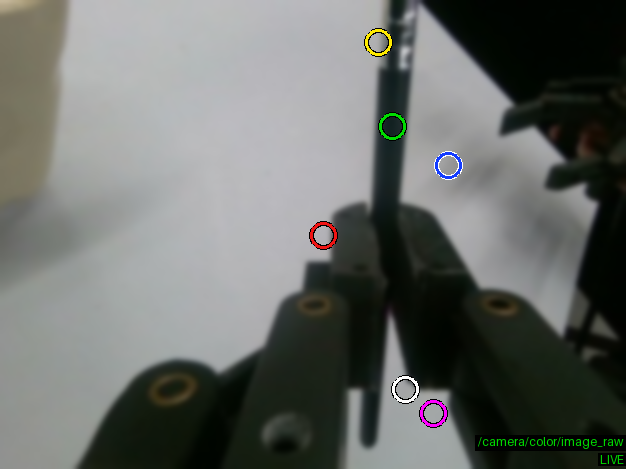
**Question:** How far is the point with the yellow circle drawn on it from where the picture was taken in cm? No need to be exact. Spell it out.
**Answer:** Forty-five centimetres.

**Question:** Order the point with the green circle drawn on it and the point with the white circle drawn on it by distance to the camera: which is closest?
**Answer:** The point with the green circle drawn on it.

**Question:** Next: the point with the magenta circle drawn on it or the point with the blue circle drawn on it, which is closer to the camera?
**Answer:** The point with the magenta circle drawn on it.

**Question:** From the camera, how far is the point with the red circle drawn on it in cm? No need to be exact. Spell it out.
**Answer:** Twenty-eight centimetres.

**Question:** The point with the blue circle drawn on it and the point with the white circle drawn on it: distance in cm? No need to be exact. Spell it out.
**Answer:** Twenty-three centimetres.

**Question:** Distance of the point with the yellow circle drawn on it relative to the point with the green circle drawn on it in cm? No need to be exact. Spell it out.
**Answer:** Forty-one centimetres.

